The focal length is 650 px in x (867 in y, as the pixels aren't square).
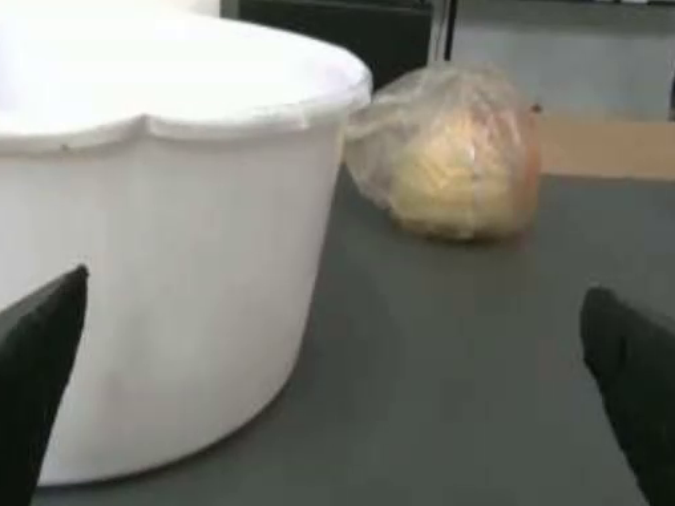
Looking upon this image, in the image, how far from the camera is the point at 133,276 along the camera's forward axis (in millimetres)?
175

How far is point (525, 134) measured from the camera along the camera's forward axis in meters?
0.41

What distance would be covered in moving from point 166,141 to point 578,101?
10.742 feet

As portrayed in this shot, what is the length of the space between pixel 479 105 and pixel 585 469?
0.21 meters

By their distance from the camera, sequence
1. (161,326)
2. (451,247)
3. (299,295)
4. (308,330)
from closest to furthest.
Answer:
(161,326), (299,295), (308,330), (451,247)

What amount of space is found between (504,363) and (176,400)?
6.20 inches

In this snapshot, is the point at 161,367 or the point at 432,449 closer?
the point at 161,367

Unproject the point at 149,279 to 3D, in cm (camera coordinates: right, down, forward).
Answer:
(-5.3, 0.6, 17.8)

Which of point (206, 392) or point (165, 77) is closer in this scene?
point (206, 392)

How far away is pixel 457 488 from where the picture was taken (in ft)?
0.73

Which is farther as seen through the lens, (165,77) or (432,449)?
(165,77)

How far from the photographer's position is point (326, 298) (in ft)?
1.08

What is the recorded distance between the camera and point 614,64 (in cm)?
320.0

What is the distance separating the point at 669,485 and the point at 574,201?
0.43 meters

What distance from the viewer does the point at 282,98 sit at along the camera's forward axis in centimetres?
30.9

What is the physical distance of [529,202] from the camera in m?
0.42

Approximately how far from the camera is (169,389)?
0.20 m

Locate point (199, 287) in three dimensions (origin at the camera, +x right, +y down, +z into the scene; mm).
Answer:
(-41, 8, 190)

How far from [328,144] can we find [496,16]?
302.6 cm

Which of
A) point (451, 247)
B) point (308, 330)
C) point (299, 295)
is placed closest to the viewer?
point (299, 295)

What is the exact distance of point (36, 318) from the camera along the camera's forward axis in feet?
0.34

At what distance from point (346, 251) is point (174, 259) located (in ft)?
0.69

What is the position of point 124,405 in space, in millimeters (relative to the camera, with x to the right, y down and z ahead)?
(-66, 35, 192)
